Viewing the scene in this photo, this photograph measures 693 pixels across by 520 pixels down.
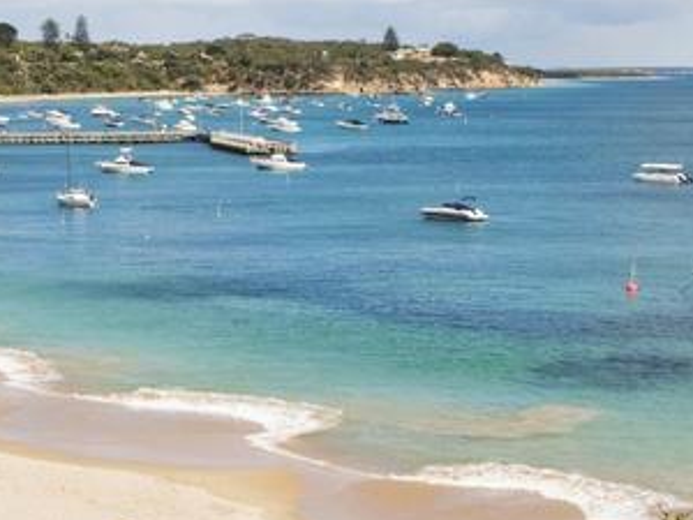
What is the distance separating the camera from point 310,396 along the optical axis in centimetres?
3640

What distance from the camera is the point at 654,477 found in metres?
29.1

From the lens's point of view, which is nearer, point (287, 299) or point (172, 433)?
point (172, 433)

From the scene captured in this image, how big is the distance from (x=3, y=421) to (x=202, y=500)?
8.35m

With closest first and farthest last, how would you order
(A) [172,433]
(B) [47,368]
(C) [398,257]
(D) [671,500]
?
1. (D) [671,500]
2. (A) [172,433]
3. (B) [47,368]
4. (C) [398,257]

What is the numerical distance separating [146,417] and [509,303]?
62.7 feet

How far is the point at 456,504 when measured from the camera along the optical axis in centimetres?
2731

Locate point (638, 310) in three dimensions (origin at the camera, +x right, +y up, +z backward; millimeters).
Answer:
(10085, -1750, -49071)

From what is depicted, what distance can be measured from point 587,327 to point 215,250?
23.6m

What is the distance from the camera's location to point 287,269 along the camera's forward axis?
5865 cm

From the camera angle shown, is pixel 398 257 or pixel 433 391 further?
pixel 398 257

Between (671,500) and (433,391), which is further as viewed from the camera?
(433,391)

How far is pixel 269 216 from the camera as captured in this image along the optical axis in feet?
262

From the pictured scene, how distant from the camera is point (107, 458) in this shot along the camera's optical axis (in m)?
30.6

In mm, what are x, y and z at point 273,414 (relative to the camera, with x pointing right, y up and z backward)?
(-1768, -3752, -34499)

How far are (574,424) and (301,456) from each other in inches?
269

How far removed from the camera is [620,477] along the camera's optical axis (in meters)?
29.3

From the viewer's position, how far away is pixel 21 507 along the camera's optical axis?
26376mm

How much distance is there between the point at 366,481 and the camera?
28833 millimetres

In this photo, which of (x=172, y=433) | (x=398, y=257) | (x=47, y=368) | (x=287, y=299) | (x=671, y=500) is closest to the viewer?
(x=671, y=500)

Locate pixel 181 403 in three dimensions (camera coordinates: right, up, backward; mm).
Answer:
(-4160, -3602, -35756)

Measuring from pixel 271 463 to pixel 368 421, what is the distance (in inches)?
158

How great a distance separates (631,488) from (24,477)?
1218 cm
